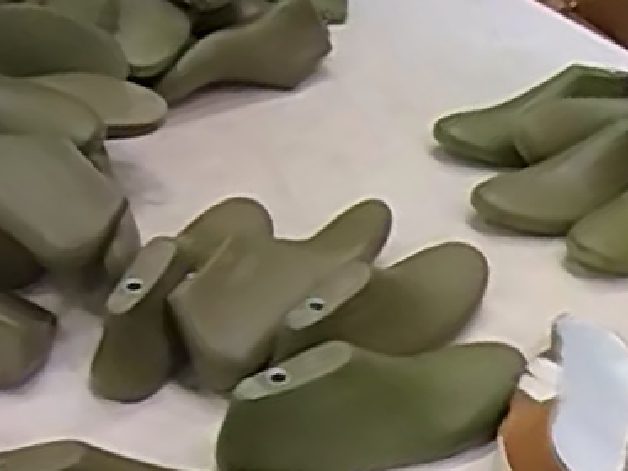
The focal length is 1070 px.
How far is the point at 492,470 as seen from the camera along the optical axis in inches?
33.23

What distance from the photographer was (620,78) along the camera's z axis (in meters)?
1.299

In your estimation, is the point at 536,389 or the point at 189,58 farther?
the point at 189,58

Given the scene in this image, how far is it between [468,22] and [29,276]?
86.1cm

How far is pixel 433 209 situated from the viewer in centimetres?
114.1

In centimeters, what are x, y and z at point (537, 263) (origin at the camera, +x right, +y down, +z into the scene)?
(23.2, 2.9, 110.2)

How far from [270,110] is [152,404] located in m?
0.497

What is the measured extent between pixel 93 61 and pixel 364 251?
0.368 meters

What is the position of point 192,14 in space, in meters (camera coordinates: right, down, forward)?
(-0.138, -0.253, 1.232)

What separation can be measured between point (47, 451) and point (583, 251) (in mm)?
613

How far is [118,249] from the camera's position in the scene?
0.909m

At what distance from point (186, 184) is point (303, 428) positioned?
400 mm

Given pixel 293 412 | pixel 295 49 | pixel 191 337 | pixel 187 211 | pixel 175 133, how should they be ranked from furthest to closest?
1. pixel 295 49
2. pixel 175 133
3. pixel 187 211
4. pixel 191 337
5. pixel 293 412

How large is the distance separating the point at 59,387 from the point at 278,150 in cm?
38.6

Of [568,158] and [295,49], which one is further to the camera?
[295,49]

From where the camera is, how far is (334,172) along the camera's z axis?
1.144 metres

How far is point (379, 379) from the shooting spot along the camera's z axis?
2.724 ft

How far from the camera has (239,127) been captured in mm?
1184

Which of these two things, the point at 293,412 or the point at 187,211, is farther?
the point at 187,211

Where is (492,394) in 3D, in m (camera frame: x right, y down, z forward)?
(0.145, 0.130, 0.867)

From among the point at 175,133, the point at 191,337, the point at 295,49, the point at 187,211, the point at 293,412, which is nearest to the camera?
the point at 293,412

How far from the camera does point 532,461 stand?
0.739 meters

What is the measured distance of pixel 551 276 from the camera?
1.091 meters
